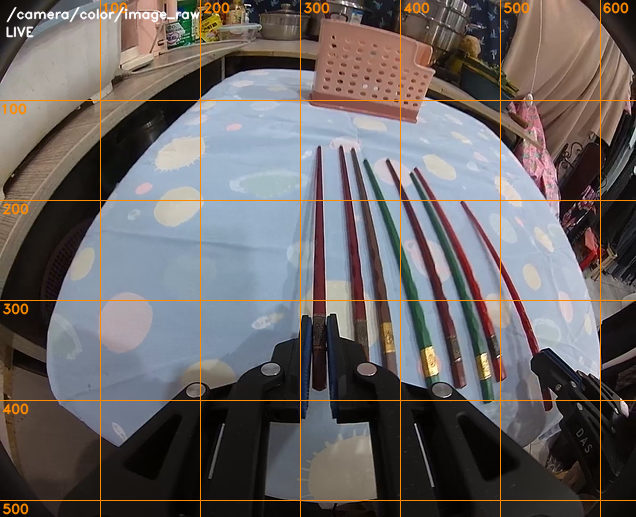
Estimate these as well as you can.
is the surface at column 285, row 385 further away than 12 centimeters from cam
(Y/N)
N.

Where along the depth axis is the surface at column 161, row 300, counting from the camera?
14.1 centimeters.

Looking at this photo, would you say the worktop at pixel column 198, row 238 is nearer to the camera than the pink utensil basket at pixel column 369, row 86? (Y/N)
Y.

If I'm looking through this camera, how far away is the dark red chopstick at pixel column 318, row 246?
18.2 centimeters.

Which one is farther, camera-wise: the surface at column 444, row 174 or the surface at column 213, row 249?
The surface at column 444, row 174.

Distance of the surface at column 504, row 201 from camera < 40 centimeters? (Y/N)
Y.

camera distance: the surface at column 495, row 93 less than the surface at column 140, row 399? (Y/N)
N.

